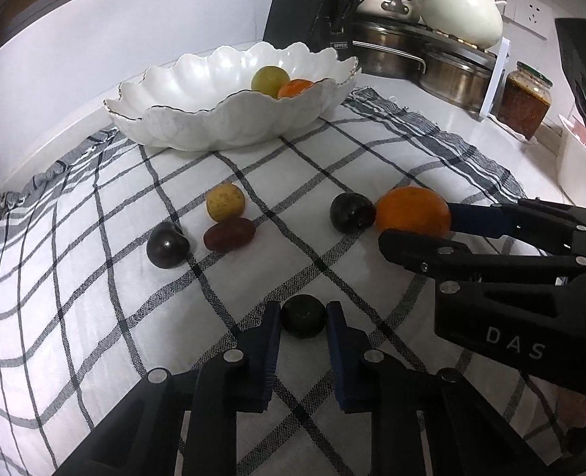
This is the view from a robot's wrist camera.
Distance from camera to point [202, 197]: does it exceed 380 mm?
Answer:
No
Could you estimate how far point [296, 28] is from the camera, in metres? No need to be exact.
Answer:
0.29 m
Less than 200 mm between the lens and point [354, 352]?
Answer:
Yes
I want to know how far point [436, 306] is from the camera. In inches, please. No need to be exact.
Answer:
3 in
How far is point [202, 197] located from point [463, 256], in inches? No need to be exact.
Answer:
7 in
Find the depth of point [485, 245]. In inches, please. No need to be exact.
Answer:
6 in
